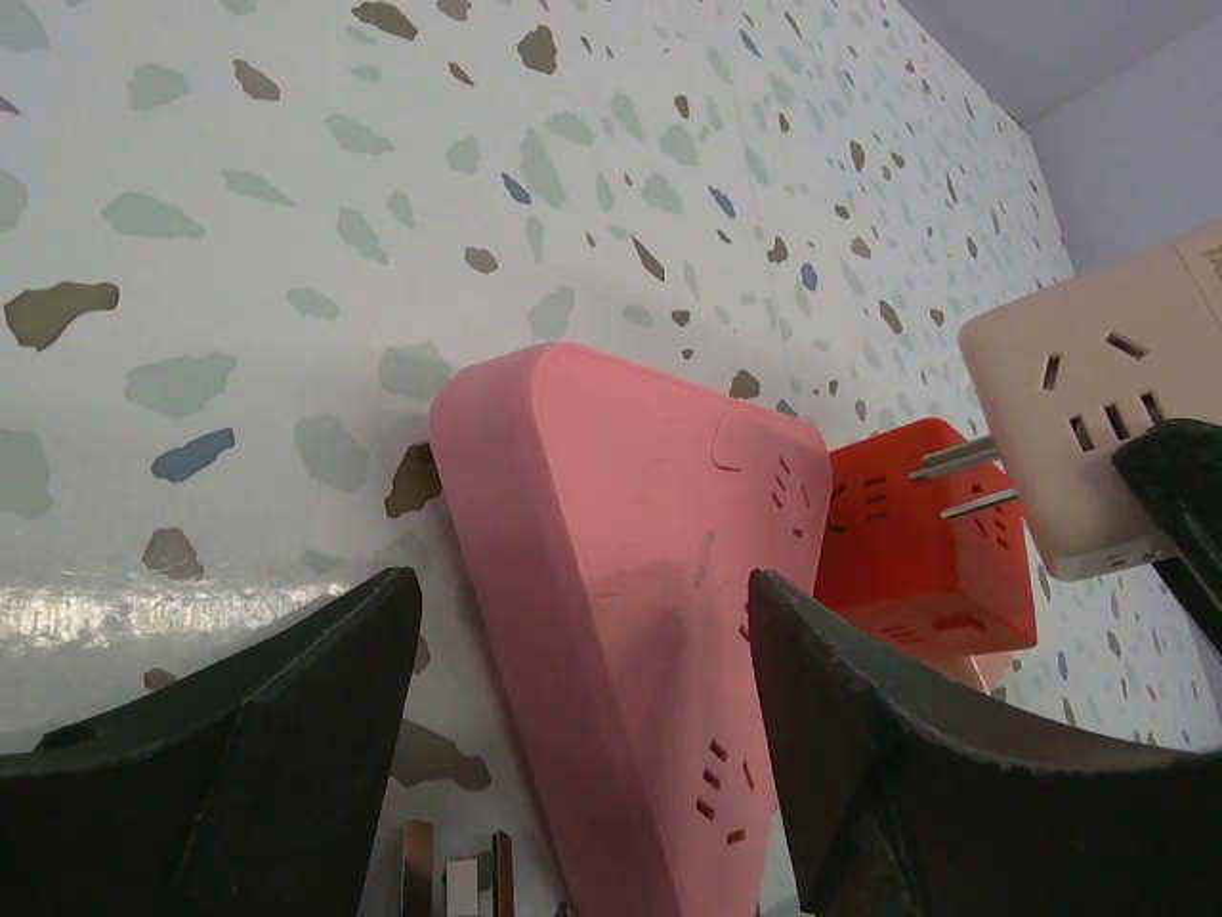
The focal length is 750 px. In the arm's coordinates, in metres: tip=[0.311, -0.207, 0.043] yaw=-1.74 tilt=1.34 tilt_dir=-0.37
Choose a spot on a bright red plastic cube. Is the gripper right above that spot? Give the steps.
Bright red plastic cube: pixel (936, 587)
Spot straight below the gripper: (582, 587)
Offset right in the image: about 0.113 m
Offset up in the image: about 0.015 m
Image right, in the arm's axes = (cos(yaw), sin(yaw)) = (cos(-1.74), sin(-1.74)) = (-0.168, -0.986)
Image up, in the arm's axes = (-sin(yaw), cos(yaw)) = (0.986, -0.168)
Move = offset right * image right + offset up * image up = 0.113 * (-0.168, -0.986) + 0.015 * (0.986, -0.168) = (-0.004, -0.114) m
Target = tip + move = (0.311, -0.207) + (-0.004, -0.114) = (0.307, -0.321) m
Length of the move = sqrt((-0.004)^2 + (-0.114)^2) = 0.114 m
Lined up (within 0.02 m)? 0.114 >= 0.02, so no
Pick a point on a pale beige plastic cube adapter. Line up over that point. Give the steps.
Pale beige plastic cube adapter: pixel (1079, 363)
Spot straight below the gripper: (582, 587)
Offset right in the image: about 0.064 m
Offset up in the image: about 0.039 m
Image right, in the arm's axes = (cos(yaw), sin(yaw)) = (cos(-1.74), sin(-1.74)) = (-0.168, -0.986)
Image up, in the arm's axes = (-sin(yaw), cos(yaw)) = (0.986, -0.168)
Move = offset right * image right + offset up * image up = 0.064 * (-0.168, -0.986) + 0.039 * (0.986, -0.168) = (0.028, -0.070) m
Target = tip + move = (0.311, -0.207) + (0.028, -0.070) = (0.339, -0.277) m
Length of the move = sqrt(0.028^2 + (-0.070)^2) = 0.075 m
Lined up already (within 0.02 m)? 0.075 >= 0.02, so no
